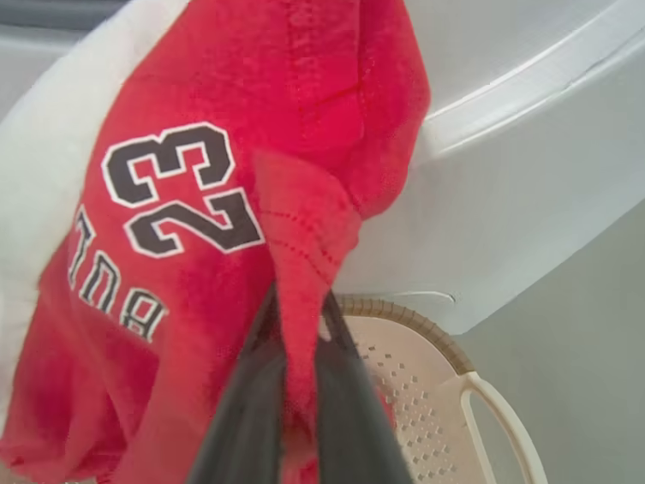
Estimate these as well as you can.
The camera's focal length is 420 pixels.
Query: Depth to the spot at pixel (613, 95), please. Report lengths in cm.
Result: 18.8 centimetres
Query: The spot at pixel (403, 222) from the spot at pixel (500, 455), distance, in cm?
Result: 31.1 centimetres
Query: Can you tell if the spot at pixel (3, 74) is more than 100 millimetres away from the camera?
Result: yes
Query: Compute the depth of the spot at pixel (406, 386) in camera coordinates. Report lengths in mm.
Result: 352 millimetres
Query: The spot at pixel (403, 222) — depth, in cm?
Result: 25.5 centimetres
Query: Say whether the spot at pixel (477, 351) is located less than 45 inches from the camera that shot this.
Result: yes
